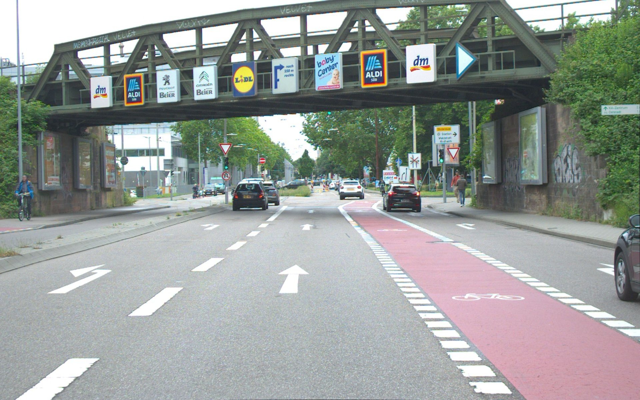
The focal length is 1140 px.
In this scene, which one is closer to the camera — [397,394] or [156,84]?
[397,394]

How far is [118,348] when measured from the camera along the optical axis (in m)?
10.2

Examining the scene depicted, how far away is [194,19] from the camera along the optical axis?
170 feet

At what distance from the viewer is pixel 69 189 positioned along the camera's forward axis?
2339 inches

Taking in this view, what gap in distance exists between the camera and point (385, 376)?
876cm

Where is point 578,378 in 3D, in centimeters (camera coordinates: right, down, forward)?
(198, 137, 865)

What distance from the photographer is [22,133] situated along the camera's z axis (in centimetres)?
5363

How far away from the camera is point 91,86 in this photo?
2245 inches

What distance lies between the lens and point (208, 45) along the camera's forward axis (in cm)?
5144

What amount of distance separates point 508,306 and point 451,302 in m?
0.80

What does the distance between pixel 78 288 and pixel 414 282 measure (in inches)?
186

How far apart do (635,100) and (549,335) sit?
26.2m

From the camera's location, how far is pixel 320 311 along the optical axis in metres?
13.0

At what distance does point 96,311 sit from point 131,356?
334 centimetres

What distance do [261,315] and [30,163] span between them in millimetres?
41913

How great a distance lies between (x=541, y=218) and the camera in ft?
127

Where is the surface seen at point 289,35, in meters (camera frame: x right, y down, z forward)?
(-1.22, -6.80, 48.84)

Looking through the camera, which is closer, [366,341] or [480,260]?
[366,341]

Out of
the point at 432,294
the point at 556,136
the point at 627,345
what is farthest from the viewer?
the point at 556,136

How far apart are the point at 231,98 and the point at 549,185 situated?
50.2 feet

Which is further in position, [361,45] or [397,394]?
[361,45]

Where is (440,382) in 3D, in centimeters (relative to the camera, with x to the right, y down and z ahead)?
(92, 138, 851)

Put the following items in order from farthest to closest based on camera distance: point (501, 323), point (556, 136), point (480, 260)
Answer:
1. point (556, 136)
2. point (480, 260)
3. point (501, 323)
